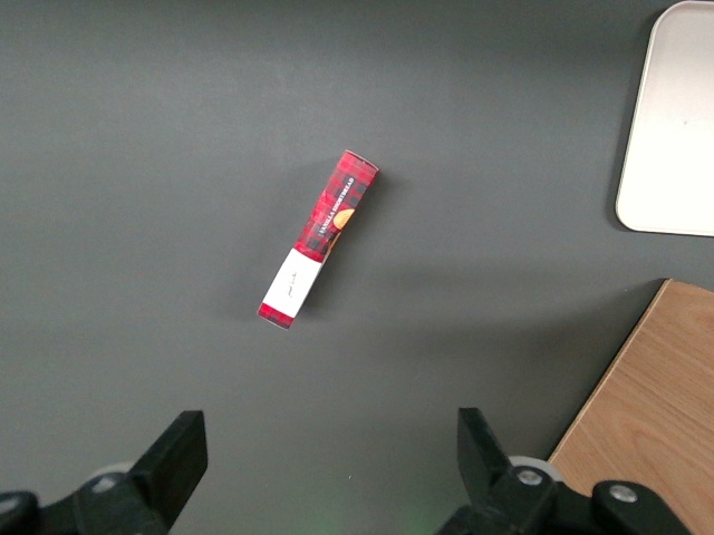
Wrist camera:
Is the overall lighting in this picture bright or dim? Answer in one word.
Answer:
Dim
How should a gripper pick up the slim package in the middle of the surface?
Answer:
Grasp it gently across its narrow width near the middle so that it isn't crushed.
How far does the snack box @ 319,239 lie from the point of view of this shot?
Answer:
47.1 cm from the camera.
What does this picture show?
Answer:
A slim red plaid and white package lies on a grey surface, with a pale rounded-corner object and a wooden piece at the right and black gripper parts along the bottom edge.
